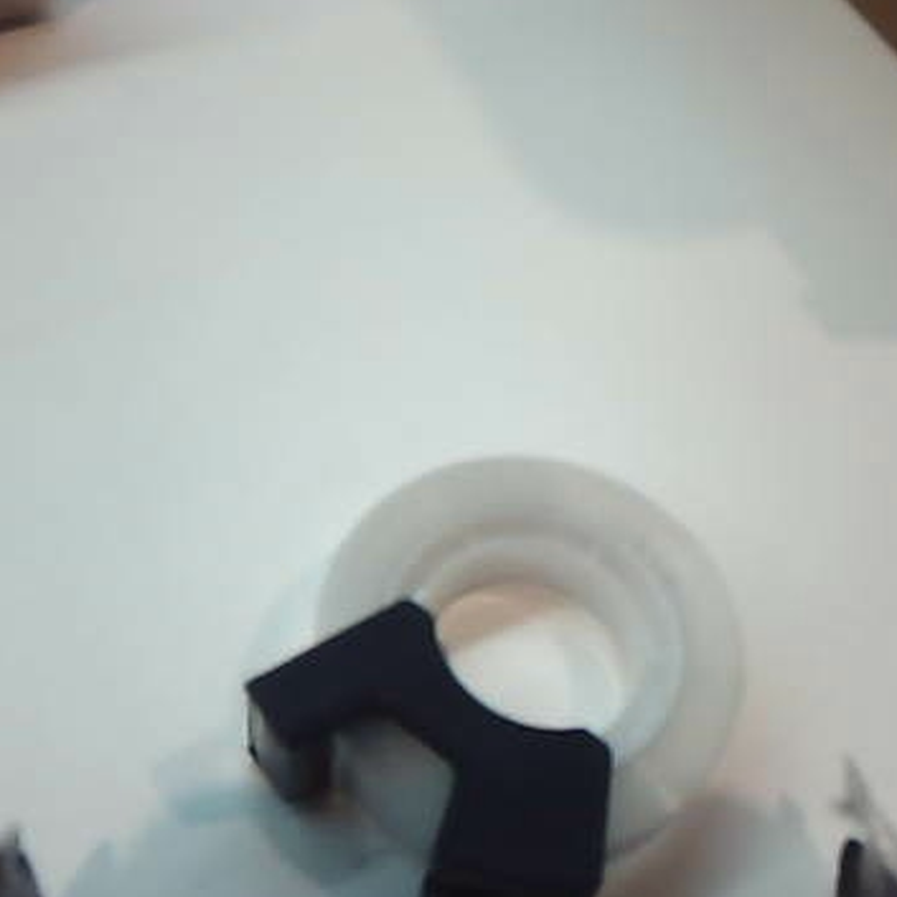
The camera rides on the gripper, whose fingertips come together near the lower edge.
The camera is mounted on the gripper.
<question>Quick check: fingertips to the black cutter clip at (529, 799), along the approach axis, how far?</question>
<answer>18 millimetres.</answer>
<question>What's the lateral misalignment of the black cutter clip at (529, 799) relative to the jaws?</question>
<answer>Right 8 millimetres.</answer>
